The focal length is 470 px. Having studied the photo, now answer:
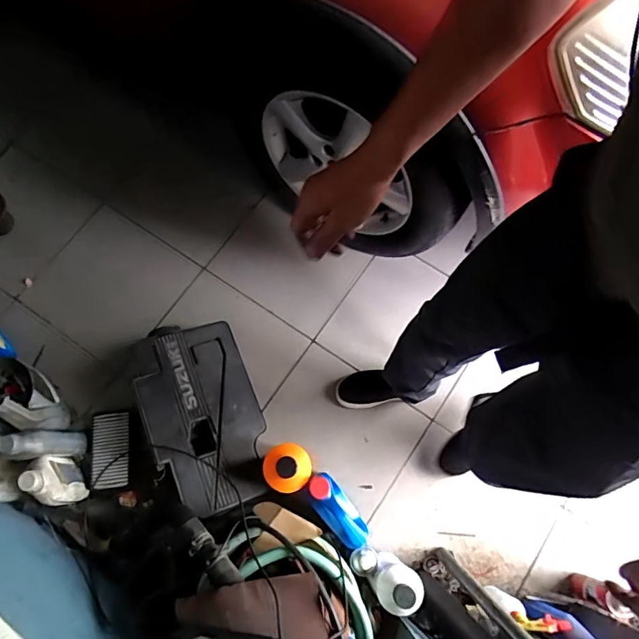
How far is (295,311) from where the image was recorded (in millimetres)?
1411

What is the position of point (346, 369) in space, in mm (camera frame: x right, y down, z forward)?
(75, 149, 1366)

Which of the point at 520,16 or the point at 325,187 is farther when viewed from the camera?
the point at 325,187

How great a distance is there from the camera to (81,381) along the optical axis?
1.300m

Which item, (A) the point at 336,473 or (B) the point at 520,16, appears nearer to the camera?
(B) the point at 520,16

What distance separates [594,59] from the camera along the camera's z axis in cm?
75.6

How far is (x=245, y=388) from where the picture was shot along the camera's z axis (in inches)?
49.96

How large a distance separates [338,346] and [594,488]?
0.847m

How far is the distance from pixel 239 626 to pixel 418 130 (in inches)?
33.24

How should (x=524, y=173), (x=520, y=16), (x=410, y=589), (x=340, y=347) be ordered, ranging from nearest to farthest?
(x=520, y=16) < (x=410, y=589) < (x=524, y=173) < (x=340, y=347)

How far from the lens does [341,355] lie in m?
1.381

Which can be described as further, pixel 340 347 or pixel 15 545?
pixel 340 347

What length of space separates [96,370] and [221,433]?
1.478ft

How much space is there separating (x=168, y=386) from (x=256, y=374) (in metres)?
0.250

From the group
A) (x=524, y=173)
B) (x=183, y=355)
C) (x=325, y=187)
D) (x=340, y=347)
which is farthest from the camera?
(x=340, y=347)

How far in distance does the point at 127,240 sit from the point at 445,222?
1.123 m

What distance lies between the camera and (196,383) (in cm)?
120.9

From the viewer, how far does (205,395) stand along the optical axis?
1.208m

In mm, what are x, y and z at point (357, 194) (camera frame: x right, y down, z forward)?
(38, -129, 503)

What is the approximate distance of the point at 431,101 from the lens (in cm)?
45.6

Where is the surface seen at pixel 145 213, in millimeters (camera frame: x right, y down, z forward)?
(-763, -460, 2055)

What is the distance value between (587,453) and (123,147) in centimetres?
180.8

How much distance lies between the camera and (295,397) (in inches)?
51.45
